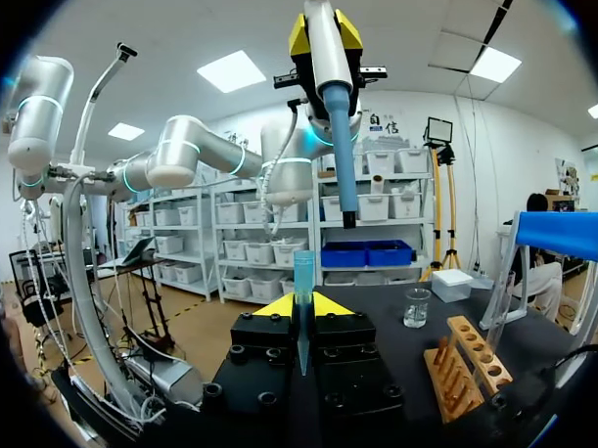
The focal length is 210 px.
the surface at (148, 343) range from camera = 0.74 m.
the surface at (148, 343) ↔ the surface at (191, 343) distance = 0.75 m.
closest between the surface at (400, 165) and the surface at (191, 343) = The surface at (191, 343).
